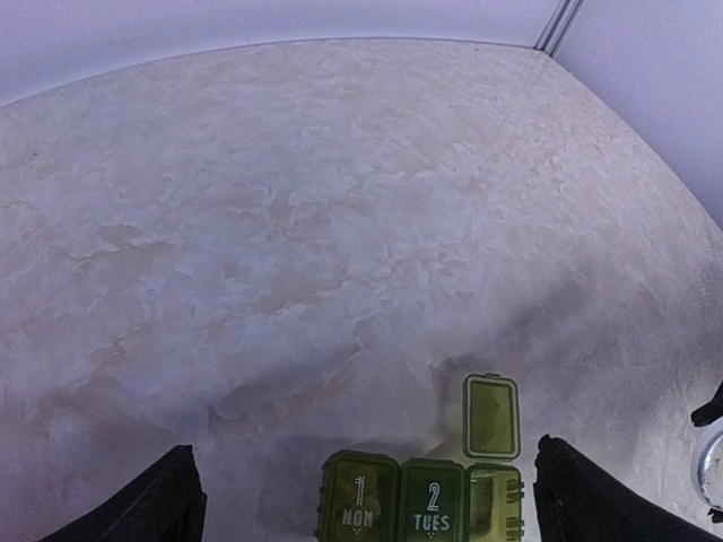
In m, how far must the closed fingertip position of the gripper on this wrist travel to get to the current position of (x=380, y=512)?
0.055

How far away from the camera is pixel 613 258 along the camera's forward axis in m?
0.291

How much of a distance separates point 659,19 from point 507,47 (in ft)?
0.935

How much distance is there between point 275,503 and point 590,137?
1.607 ft

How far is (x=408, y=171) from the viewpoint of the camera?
282 millimetres

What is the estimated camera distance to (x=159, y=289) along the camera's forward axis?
187 millimetres

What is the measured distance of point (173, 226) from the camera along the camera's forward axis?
0.209 m

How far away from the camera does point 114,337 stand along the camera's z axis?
0.547ft

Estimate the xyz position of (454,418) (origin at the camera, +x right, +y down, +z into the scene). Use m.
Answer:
(0.046, 0.073, 0.185)

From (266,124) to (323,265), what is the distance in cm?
13.0

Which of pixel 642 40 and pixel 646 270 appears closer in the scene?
pixel 646 270

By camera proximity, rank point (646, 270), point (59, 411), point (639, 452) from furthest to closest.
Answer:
1. point (646, 270)
2. point (639, 452)
3. point (59, 411)

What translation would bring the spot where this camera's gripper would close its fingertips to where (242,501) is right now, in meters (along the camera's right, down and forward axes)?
(-0.051, 0.045, 0.048)

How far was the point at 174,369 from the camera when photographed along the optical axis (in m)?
0.167

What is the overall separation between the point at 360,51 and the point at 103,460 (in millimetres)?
418

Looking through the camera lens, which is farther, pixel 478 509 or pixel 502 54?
pixel 502 54

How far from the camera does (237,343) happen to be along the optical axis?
7.17 inches

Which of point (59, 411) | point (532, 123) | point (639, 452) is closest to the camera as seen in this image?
point (59, 411)

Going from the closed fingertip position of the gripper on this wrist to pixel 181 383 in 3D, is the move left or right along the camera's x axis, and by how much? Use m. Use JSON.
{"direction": "left", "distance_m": 0.084}

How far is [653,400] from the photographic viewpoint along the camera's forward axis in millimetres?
218

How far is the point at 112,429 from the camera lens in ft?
0.470

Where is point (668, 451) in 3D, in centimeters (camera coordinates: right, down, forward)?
(21.0, 12.3, 19.8)

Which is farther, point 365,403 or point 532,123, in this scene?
point 532,123

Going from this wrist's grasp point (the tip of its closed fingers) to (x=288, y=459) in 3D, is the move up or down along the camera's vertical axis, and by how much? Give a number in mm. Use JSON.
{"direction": "down", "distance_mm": 30}

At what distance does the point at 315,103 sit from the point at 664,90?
586mm

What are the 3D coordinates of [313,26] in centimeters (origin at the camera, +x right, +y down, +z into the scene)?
(-5.6, -28.2, 39.8)

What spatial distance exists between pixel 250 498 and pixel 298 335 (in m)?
0.081
